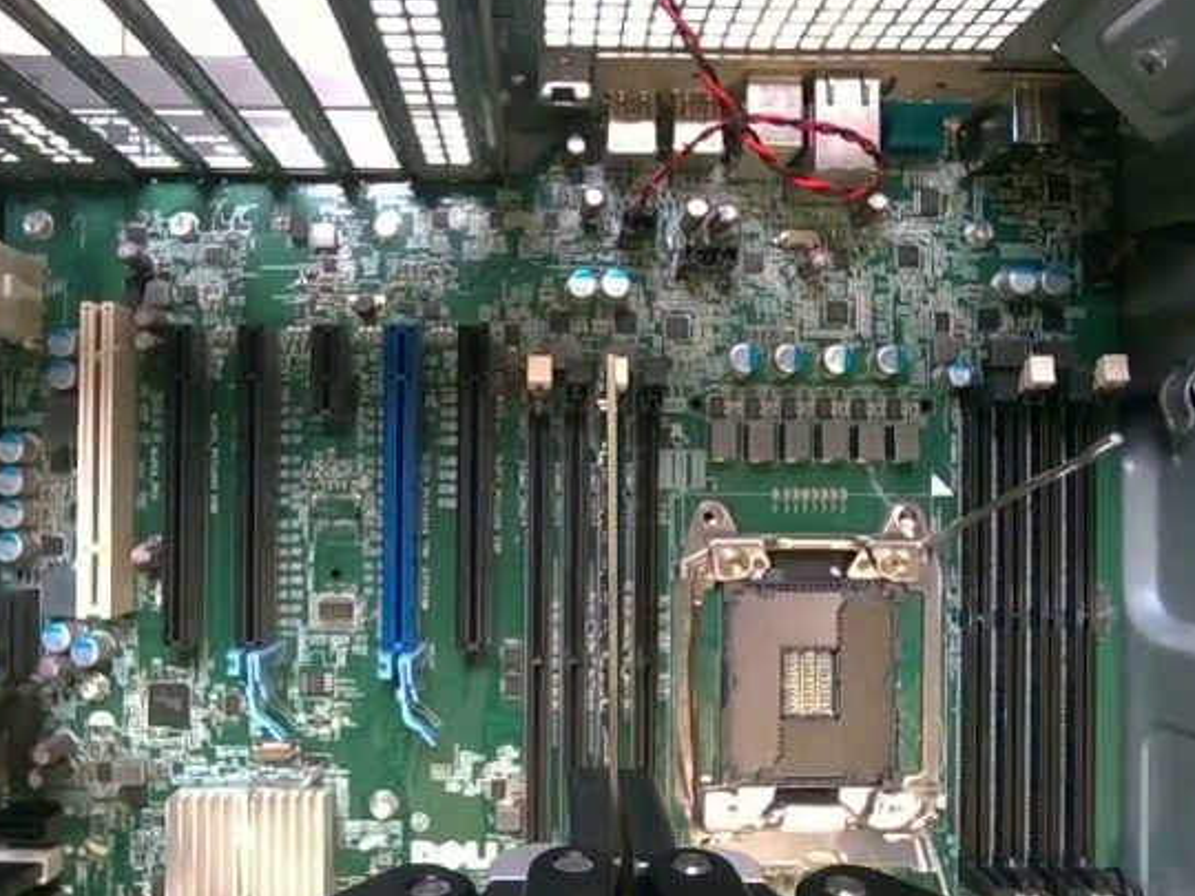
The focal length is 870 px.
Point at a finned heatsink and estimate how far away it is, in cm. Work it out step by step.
Pixel: (248, 846)
Edge pixels: (167, 866), (333, 866)
Span in the image = 333 - 167 = 166 px
True span ~ 4.6 cm
Distance from the camera = focal length * true span / span in the image = 870 * 4.6 / 166 = 24.1 cm
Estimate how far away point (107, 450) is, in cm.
23.4
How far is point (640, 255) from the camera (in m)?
0.250
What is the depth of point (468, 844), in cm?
24.7
